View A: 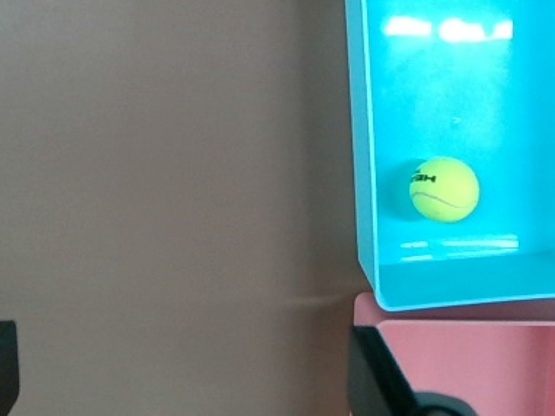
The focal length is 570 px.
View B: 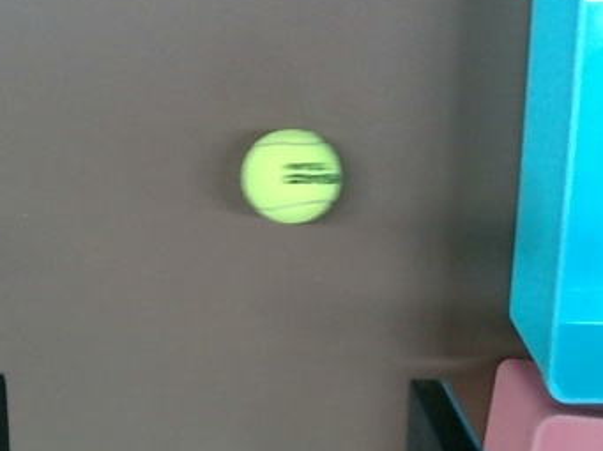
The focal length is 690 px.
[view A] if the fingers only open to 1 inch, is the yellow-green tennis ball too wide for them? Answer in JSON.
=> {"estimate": true}
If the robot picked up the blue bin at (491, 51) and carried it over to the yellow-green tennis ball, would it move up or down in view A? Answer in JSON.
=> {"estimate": "down"}
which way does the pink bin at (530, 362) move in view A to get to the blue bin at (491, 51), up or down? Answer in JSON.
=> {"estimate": "up"}
